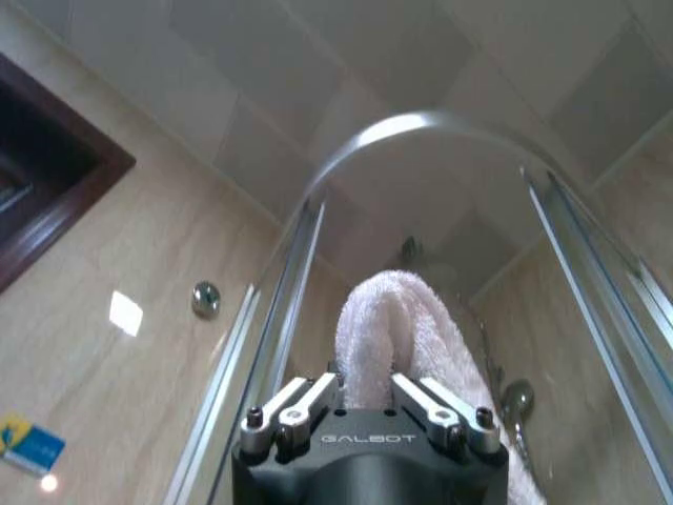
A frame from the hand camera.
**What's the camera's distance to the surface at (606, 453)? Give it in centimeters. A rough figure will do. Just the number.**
88

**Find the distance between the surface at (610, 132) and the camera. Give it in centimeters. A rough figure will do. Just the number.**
114

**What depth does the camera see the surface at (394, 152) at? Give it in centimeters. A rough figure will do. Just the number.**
127

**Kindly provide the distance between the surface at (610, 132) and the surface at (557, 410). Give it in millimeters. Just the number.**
712

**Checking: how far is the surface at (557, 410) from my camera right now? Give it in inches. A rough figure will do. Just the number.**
41

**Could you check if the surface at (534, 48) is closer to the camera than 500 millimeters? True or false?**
False

